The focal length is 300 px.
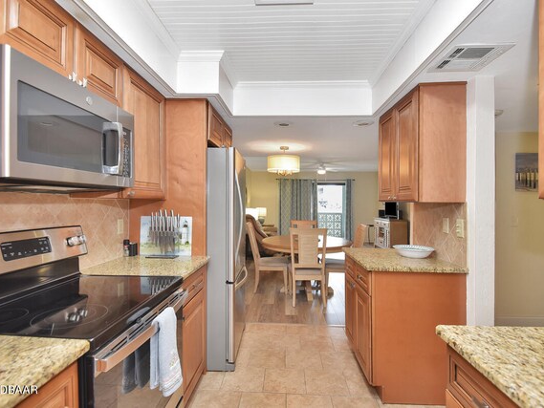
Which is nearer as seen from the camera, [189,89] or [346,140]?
[189,89]

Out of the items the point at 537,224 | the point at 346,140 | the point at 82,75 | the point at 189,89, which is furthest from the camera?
the point at 346,140

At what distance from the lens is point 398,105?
7.98 ft

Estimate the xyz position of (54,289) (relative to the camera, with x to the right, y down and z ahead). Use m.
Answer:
(-1.05, 0.41, 1.45)

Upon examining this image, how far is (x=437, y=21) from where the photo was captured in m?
1.61

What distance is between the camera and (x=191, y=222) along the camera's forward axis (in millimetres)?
2300

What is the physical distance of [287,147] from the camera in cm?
467

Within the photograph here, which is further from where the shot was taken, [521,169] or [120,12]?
[521,169]

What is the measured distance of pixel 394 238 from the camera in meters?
6.30

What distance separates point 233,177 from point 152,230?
73 cm

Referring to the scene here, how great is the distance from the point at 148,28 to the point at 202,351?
217 cm

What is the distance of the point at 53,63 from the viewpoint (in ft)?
3.87

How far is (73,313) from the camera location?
115cm

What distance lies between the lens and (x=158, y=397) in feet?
4.56

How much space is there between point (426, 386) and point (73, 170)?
2.34m

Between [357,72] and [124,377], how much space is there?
8.46 feet

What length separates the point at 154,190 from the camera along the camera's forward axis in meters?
2.10

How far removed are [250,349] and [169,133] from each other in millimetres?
1967

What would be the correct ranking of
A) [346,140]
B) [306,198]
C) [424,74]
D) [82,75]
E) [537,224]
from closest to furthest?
[82,75]
[424,74]
[537,224]
[346,140]
[306,198]

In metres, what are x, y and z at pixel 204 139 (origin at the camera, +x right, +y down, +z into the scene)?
(-0.52, -0.49, 2.31)

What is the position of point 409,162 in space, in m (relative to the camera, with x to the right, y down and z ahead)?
(0.99, -0.29, 2.19)

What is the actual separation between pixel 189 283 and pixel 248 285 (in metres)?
2.95

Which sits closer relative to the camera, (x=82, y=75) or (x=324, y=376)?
(x=82, y=75)
